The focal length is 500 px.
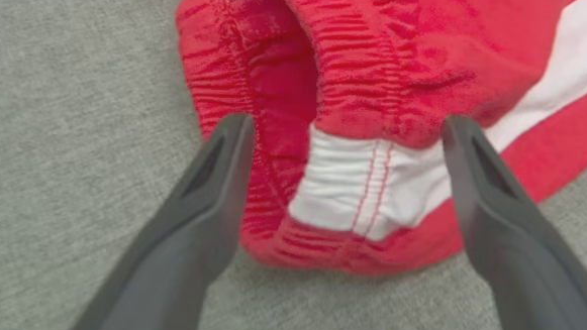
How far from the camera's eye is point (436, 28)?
12.3 cm

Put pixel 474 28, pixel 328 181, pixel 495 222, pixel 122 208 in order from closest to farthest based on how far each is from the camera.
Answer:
1. pixel 495 222
2. pixel 328 181
3. pixel 474 28
4. pixel 122 208

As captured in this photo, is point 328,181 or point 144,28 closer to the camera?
point 328,181

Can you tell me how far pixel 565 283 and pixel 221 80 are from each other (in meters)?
0.106

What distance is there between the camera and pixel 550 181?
0.495ft

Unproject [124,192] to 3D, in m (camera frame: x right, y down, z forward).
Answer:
(-0.046, 0.007, 0.148)

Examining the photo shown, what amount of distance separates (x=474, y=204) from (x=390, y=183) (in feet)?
0.095

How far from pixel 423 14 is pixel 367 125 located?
4.3 centimetres

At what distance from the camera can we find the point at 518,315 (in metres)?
0.070

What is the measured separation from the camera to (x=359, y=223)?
10.9cm

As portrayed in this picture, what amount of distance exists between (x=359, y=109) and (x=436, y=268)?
62mm

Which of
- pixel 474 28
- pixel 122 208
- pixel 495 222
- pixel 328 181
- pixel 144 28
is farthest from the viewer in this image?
pixel 144 28

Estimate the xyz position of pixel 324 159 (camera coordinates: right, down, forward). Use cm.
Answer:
(0.7, -0.1, 10.4)

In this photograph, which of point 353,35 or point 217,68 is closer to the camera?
point 353,35

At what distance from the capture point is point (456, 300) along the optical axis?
139 millimetres

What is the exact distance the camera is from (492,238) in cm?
7.8

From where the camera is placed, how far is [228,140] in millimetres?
95

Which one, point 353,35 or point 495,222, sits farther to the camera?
point 353,35

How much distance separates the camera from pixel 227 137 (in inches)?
3.77

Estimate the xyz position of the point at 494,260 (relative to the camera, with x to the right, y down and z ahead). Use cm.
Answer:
(3.2, 1.5, 7.8)

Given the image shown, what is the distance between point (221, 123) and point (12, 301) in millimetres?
75

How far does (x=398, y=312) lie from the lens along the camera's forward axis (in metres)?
0.137
